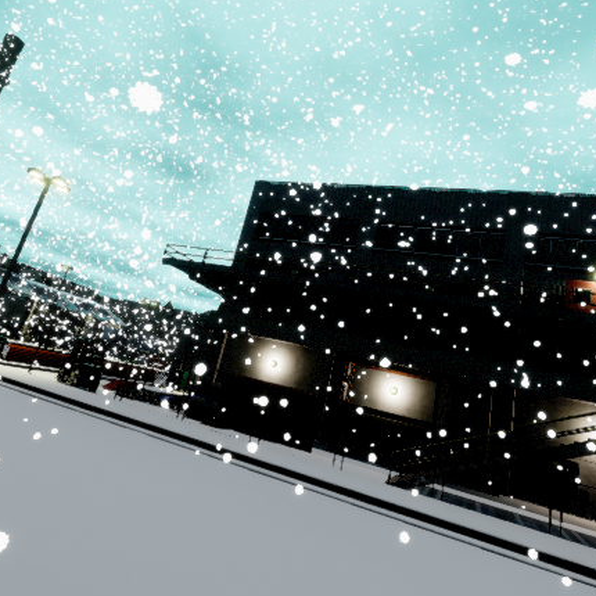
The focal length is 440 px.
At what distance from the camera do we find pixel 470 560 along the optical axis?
9.76 m

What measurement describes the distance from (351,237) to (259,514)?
19.9 meters

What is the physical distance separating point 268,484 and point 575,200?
842 inches

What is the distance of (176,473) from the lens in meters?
10.7

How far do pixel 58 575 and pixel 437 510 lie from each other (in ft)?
33.3

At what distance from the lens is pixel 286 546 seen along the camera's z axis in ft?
25.6

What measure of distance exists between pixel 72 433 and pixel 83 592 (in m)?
8.22

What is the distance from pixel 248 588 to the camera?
5.98m

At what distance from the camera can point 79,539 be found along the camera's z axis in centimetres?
608

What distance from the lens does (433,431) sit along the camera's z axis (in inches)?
828

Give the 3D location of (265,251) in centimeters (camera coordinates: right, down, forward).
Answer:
(-212, -318, 2864)

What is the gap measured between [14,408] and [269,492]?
821 centimetres

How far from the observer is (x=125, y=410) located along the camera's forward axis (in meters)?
16.8

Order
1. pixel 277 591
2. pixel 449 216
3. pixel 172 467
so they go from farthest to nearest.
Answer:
pixel 449 216, pixel 172 467, pixel 277 591

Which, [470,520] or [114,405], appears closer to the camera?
[470,520]

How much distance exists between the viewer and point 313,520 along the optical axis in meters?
9.75

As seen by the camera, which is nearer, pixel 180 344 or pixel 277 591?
pixel 277 591

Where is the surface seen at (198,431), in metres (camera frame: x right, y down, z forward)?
(-3.45, 4.51, 16.15)

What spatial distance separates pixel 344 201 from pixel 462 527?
65.2 ft

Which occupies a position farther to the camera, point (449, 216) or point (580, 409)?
point (449, 216)

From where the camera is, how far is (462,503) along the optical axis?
52.2 ft

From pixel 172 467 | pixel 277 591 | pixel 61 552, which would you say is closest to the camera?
pixel 61 552

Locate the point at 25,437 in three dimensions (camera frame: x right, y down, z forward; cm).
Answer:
(-621, 308, 1054)
